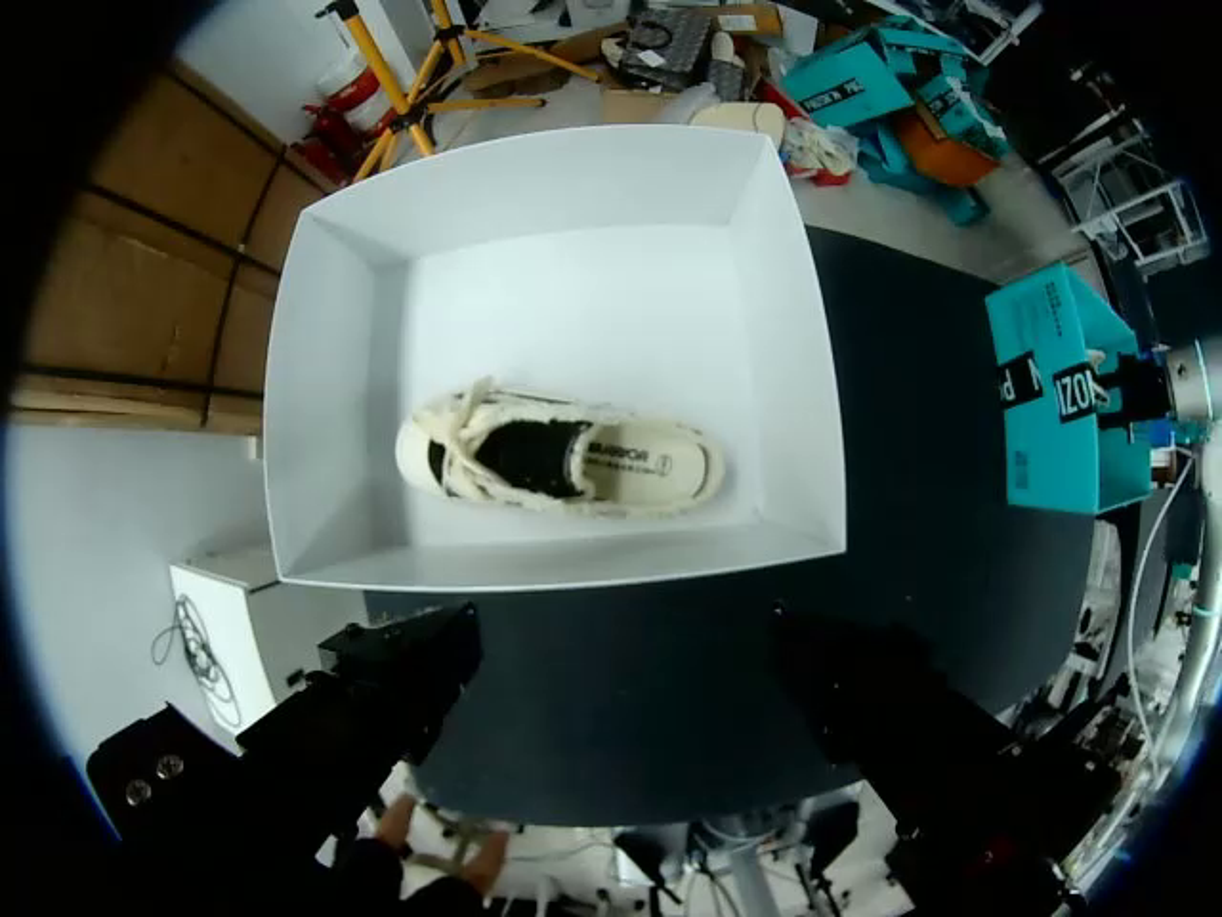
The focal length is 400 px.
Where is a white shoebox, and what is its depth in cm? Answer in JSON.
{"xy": [625, 266], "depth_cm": 34.0}
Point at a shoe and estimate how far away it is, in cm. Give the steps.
Position in the image: (485, 444)
Opposite edges: (550, 511), (569, 402)
Apparent size = sqrt((569 - 550)**2 + (511 - 402)**2) = 111 px
Actual size ~ 7.2 cm
Depth = focal length * actual size / apparent size = 400 * 7.2 / 111 = 25.9 cm
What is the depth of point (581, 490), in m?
0.27
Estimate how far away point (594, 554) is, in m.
0.27
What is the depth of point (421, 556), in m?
0.29
